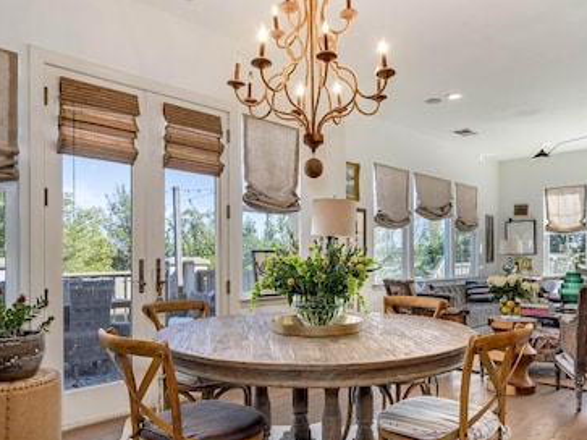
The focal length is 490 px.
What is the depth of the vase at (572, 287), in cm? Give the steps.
Endpoints: (575, 271), (565, 303)
Real size ~ 40.6 cm
Size in pixels = sqrt((575 - 565)**2 + (303 - 271)**2) = 34 px
Distance = focal length * real size / size in pixels = 490 * 40.6 / 34 = 585.1 cm
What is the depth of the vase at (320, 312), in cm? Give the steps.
Endpoints: (291, 304), (343, 307)
Real size ~ 22.7 cm
Size in pixels = sqrt((343 - 291)**2 + (307 - 304)**2) = 52 px
Distance = focal length * real size / size in pixels = 490 * 22.7 / 52 = 213.9 cm
